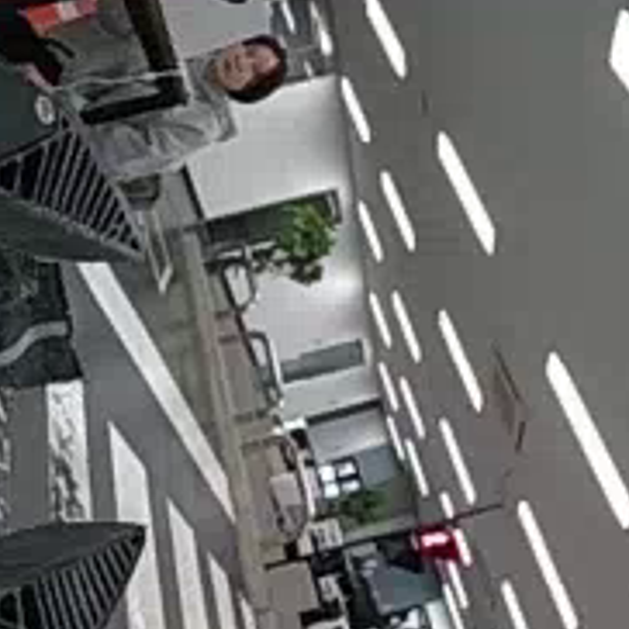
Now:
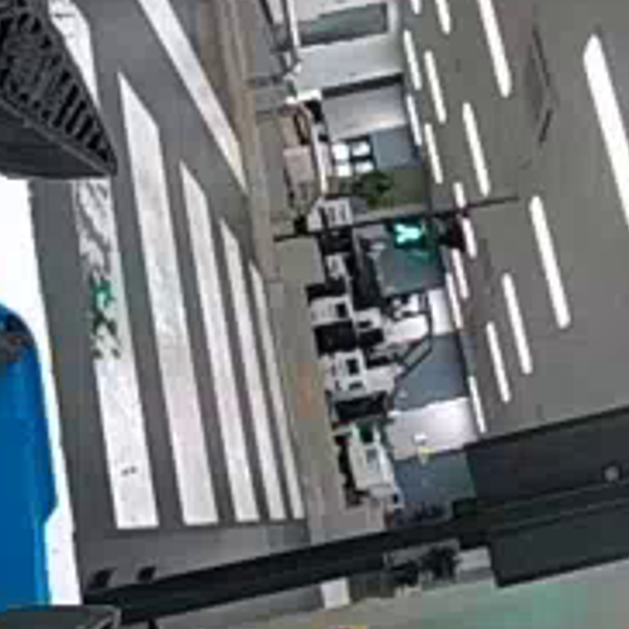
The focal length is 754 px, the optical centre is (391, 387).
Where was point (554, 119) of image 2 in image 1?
[528, 429]
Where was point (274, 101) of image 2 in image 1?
[260, 434]
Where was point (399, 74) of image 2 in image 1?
[377, 398]
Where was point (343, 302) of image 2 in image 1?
[340, 625]
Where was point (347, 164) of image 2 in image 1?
[334, 484]
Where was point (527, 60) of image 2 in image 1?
[493, 377]
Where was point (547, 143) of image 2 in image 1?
[525, 451]
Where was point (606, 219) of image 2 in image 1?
[595, 517]
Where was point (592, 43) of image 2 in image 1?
[552, 358]
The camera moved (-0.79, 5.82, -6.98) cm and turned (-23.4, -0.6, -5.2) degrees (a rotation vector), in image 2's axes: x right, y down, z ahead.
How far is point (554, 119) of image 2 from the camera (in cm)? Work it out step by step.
In image 1: (528, 429)
Lens distortion: small
Corrected for the turn = (528, 429) rotated by (23.4, 0.6, 5.2) degrees = (555, 124)
Shift in y = 124 − 119 = 5 px, too small to triangulate
Estimated depth ≈ 582.9 cm
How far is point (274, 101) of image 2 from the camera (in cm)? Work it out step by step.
In image 1: (260, 434)
Lens distortion: small
Corrected for the turn = (260, 434) rotated by (23.4, 0.6, 5.2) degrees = (271, 103)
Shift in x = 271 − 274 = -3 px, too small to triangulate
Estimated depth ≈ 767.7 cm
